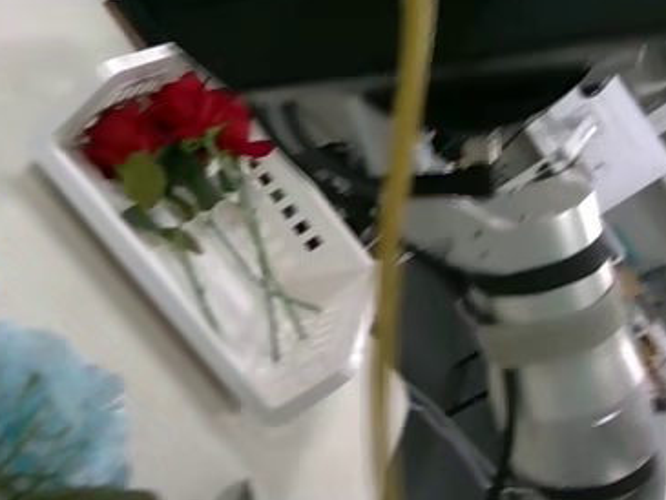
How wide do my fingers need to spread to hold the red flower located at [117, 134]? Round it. About 5 cm
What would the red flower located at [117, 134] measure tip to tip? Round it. About 7 cm
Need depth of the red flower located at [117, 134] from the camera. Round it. About 69 cm
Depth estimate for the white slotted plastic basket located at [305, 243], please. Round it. About 89 cm
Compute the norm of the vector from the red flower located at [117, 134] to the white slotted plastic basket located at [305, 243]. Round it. About 29 cm
